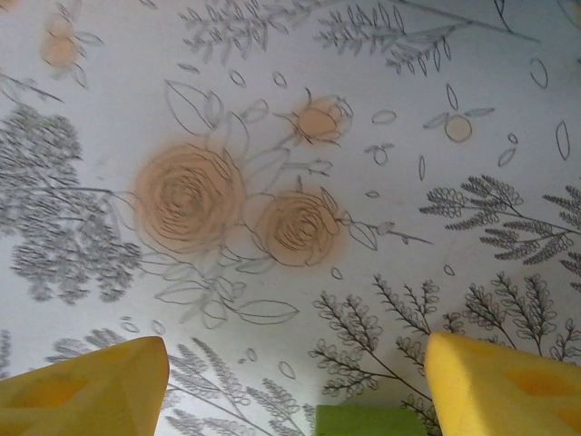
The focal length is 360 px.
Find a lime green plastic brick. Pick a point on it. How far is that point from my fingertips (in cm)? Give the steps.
Where the fingertips would meet: at (297, 352), depth ≈ 9.3 cm
Lime green plastic brick: at (333, 420), depth ≈ 11.0 cm
Forward = object depth - fingertip depth = 11.0 - 9.3 = 1.7 cm
Right of the fingertips ≈ 1.1 cm
Down from the fingertips ≈ 2.8 cm
Straight-line distance = √(forward² + right² + down²) = √(1.7² + 1.1² + 2.8²) = 3.5 cm
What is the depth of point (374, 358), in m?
0.118
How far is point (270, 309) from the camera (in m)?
0.122
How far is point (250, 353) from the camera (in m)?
0.121
